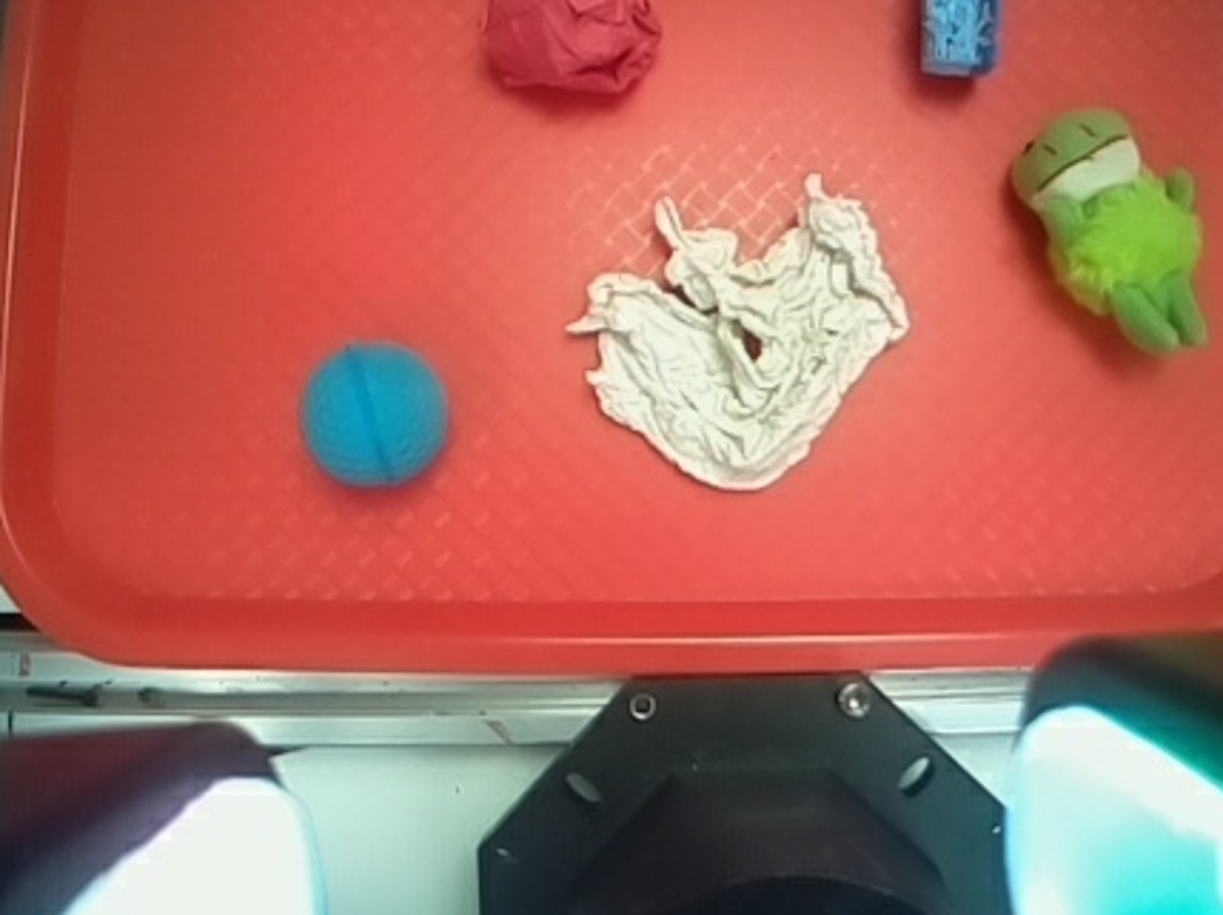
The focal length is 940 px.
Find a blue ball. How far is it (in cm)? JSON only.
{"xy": [372, 411], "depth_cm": 27.3}
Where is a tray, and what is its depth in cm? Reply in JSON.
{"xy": [175, 129], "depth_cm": 30.5}
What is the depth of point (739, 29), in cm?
31.2
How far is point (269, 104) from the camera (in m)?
0.307
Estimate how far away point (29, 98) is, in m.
0.292
